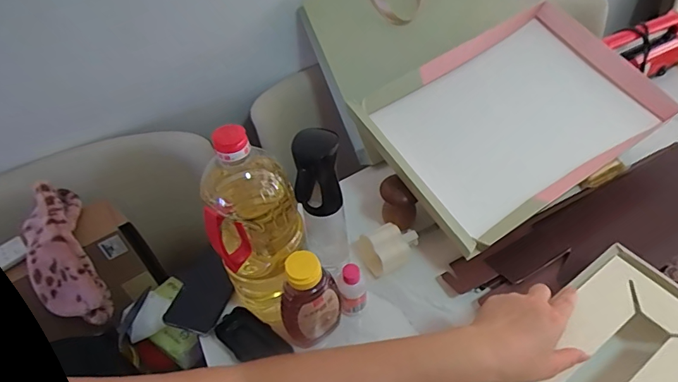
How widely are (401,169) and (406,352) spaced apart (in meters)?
0.31

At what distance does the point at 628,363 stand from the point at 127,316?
71.5 cm

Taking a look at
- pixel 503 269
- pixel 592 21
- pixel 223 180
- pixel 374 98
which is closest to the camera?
pixel 223 180

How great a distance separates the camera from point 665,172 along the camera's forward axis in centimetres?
67.8

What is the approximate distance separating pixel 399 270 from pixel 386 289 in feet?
0.11

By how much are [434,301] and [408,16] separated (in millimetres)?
521

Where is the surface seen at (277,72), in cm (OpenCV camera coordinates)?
(-13.4, -25.8, 93.2)

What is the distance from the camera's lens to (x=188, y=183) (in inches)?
30.84

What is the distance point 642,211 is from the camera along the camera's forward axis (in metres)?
0.63

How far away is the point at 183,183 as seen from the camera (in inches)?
30.80

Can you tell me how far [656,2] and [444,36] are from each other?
0.81m

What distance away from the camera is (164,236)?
806 mm

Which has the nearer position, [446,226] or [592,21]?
[446,226]

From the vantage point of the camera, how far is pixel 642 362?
1.447 feet

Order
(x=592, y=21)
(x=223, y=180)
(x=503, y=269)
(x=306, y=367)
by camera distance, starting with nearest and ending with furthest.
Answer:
(x=306, y=367)
(x=223, y=180)
(x=503, y=269)
(x=592, y=21)

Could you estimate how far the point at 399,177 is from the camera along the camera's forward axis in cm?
65.3

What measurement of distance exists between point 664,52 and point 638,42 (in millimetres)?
104

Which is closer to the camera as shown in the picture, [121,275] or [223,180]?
[223,180]

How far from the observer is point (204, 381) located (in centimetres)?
34.9

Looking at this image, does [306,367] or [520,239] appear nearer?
[306,367]

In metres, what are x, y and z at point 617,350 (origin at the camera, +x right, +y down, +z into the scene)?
(0.297, 0.170, 0.457)

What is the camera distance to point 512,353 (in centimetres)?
39.7

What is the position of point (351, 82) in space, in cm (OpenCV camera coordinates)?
(2.3, -20.5, 80.9)
